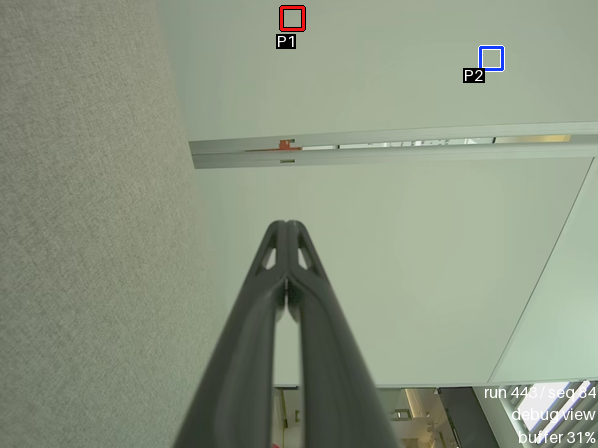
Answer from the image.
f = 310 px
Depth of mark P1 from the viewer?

58.5 cm

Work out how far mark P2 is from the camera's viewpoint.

61.3 cm

